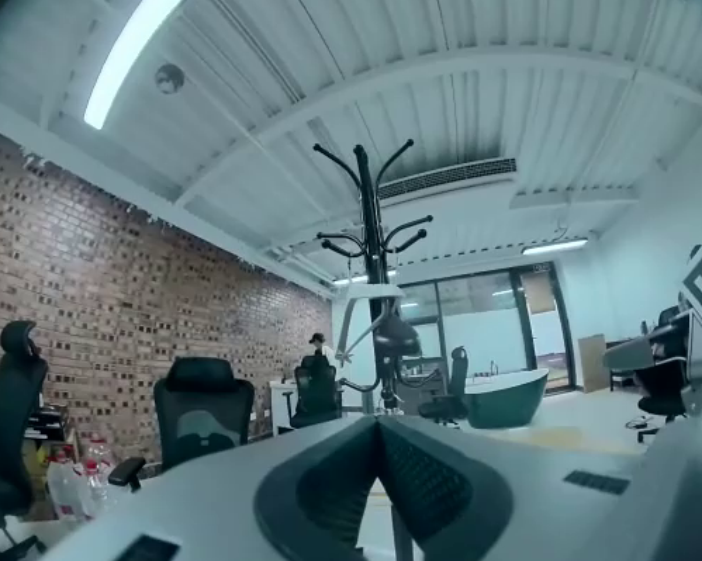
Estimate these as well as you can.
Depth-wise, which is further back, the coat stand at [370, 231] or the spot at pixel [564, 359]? the spot at pixel [564, 359]
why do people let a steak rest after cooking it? resting helps the meat hold on to its juices when you cut it.
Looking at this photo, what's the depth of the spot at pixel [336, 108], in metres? 1.74 m
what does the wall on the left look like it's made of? it looks like it's made of brick.
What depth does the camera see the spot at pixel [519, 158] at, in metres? 2.03 m
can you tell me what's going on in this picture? it's a wide-angle view of an office-like room with black chairs, a coat rack, a bathtub and someone in a dark hat in the background.
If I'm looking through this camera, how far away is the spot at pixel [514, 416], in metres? 2.38 m
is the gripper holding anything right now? no, nothing
